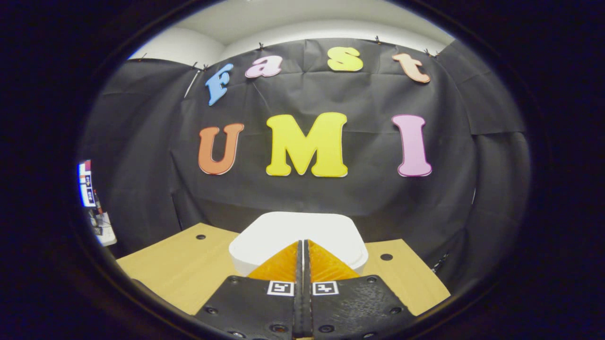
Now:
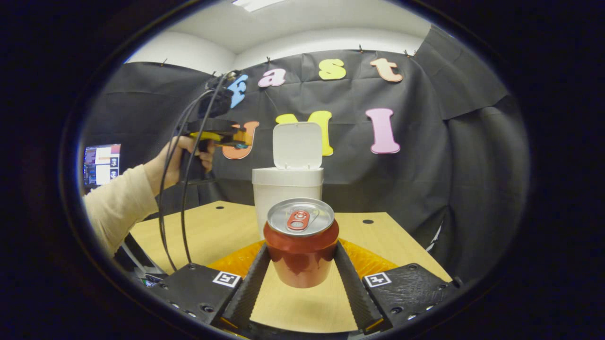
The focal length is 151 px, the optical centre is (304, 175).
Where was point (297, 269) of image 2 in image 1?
out of view
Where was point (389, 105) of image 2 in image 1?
[419, 112]
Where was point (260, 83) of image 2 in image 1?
[247, 73]
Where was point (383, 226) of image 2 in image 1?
[402, 261]
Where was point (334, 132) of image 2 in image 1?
[349, 144]
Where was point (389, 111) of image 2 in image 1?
[421, 120]
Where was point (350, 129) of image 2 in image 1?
[370, 140]
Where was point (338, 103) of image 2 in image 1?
[353, 103]
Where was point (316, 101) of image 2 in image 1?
[324, 99]
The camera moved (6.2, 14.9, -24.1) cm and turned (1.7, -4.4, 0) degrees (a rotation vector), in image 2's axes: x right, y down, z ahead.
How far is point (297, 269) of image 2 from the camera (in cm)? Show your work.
In image 1: out of view, so can't triangulate
Estimated depth ≈ 10.7 cm
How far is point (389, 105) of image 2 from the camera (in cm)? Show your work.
In image 1: (419, 112)
Lens distortion: too large to triangulate
Estimated depth ≈ 68.7 cm
